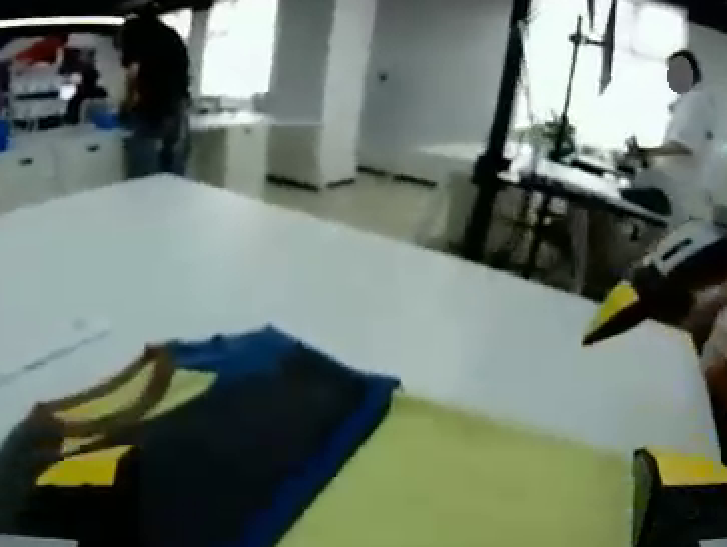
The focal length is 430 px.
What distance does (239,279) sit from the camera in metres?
0.506

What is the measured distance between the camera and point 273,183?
430.1 centimetres

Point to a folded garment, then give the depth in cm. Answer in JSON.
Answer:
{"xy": [219, 447], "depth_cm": 25.7}

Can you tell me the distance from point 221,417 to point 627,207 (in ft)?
2.077

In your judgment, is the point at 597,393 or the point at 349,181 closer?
the point at 597,393

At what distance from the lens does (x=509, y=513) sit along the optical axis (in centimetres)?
22.7

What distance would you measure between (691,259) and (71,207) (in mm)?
965

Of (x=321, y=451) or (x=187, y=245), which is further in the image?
(x=187, y=245)

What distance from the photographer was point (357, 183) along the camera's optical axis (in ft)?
15.498

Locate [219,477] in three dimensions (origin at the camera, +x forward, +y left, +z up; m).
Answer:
(0.234, 0.092, -0.127)

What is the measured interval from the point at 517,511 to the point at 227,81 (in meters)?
5.663

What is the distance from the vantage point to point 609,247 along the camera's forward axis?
5.593ft

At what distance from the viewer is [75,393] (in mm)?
276

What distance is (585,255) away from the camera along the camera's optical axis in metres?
1.797

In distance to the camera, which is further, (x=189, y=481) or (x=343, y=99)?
(x=343, y=99)

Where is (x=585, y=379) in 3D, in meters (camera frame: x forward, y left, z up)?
(0.372, -0.219, -0.106)

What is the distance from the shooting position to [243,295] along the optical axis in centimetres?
46.9

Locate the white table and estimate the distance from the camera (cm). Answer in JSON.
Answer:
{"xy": [231, 255], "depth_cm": 57.3}

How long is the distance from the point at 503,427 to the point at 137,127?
238.8 cm

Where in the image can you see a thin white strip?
(1, 375)
